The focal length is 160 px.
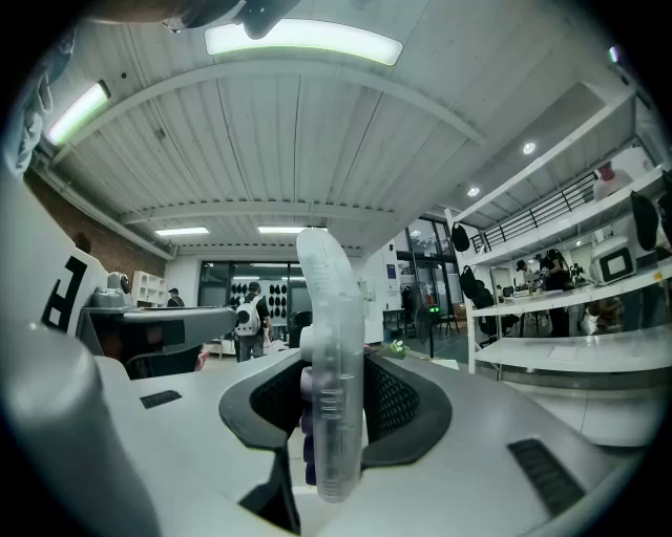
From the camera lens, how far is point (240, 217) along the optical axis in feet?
8.73

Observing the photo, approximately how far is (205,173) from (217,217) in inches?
45.60

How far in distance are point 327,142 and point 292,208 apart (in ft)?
3.89

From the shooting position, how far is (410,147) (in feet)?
4.91

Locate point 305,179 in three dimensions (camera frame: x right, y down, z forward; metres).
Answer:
(-0.447, -1.246, 1.984)

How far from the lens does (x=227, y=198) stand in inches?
82.50

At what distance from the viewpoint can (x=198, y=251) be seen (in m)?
3.51

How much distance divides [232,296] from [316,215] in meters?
3.19

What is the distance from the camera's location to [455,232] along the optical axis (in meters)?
1.16

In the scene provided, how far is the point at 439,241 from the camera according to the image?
6.04 m

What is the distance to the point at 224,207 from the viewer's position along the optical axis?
2126 mm

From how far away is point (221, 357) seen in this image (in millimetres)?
2740

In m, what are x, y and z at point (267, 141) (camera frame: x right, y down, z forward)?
(-0.762, -1.402, 1.349)

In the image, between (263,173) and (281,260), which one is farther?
(281,260)

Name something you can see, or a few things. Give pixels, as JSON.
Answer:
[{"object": "calculator", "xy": [331, 358]}]

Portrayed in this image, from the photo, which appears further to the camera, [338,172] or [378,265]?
[378,265]

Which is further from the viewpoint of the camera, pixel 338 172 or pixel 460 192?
pixel 460 192

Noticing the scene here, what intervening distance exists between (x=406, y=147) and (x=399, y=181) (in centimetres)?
60.2
